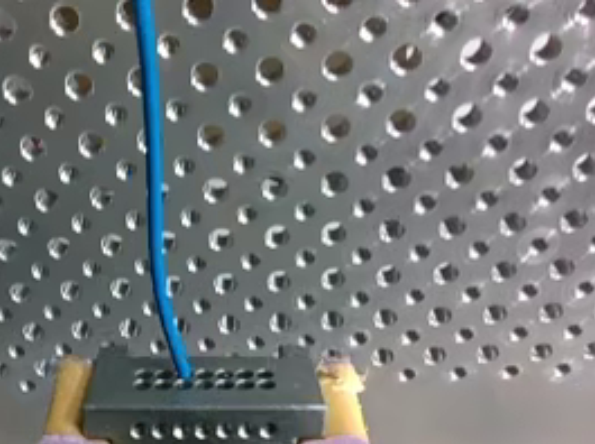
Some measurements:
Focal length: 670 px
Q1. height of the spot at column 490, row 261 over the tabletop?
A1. Approximately 0.0cm.

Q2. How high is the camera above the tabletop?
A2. Approximately 20.8cm.

